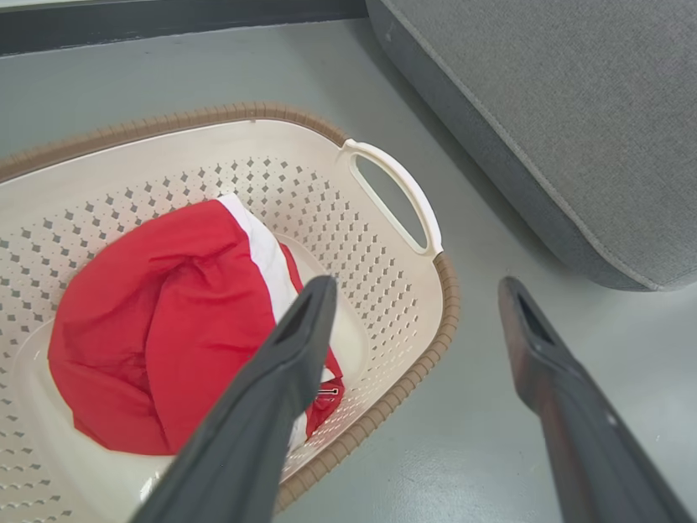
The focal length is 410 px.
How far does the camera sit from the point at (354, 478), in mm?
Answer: About 336mm.
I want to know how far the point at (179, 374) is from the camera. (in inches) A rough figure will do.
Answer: About 12in.
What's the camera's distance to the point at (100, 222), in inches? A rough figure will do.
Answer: About 12in.
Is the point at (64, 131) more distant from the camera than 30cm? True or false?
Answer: True.
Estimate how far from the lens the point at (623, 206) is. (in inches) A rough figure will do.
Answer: About 14in.
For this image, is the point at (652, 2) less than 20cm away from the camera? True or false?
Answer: False.
